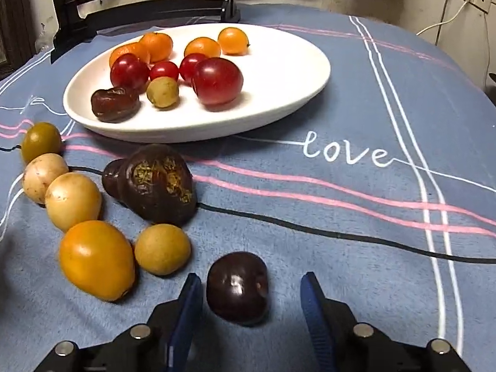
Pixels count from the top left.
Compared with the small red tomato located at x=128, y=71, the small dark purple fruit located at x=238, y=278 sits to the right in the photo.
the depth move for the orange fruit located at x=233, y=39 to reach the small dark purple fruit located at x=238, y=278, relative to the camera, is closer
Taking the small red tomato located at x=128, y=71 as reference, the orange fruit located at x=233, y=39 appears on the right side in the photo.
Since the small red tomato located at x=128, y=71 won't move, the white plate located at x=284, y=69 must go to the left in the image to meet it.
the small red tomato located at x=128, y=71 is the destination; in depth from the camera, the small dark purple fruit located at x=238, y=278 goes farther
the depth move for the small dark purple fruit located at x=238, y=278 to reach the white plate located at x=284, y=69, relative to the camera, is farther
